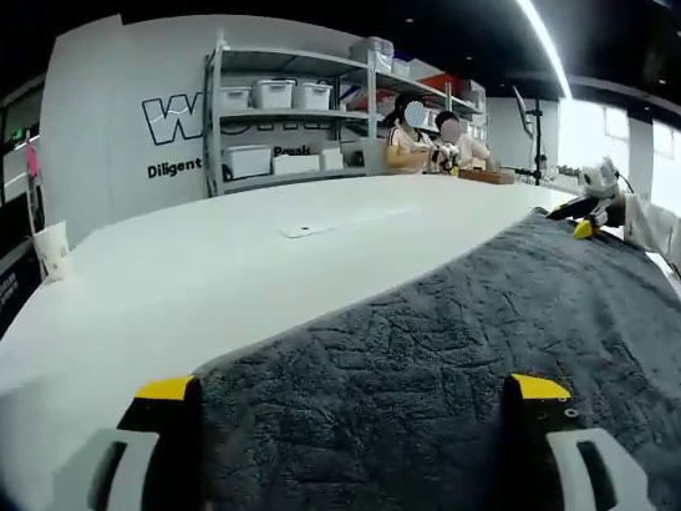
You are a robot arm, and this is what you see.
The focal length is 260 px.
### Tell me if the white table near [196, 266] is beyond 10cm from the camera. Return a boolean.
true

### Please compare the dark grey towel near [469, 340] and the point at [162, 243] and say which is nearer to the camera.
dark grey towel near [469, 340]

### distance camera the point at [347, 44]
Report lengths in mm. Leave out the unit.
2566

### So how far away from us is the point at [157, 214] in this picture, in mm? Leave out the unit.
609

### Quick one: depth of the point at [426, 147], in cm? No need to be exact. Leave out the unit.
152

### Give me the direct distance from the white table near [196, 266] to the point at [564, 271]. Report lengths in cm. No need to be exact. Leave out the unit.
40

